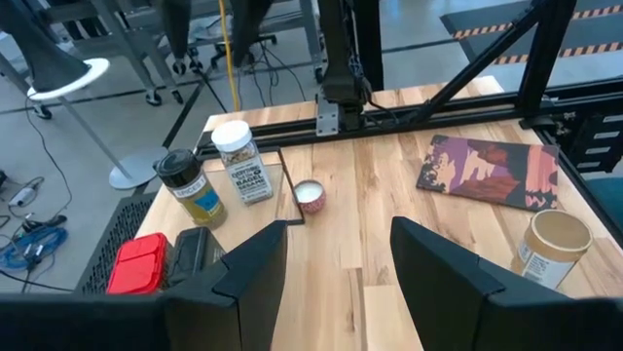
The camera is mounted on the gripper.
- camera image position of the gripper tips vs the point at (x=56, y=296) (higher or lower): Higher
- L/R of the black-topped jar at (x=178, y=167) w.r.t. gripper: Left
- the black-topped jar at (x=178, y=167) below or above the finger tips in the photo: Above
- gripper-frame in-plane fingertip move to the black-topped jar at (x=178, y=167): Left by 160 millimeters, then down by 51 millimeters
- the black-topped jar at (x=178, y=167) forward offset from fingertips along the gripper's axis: 233 millimeters
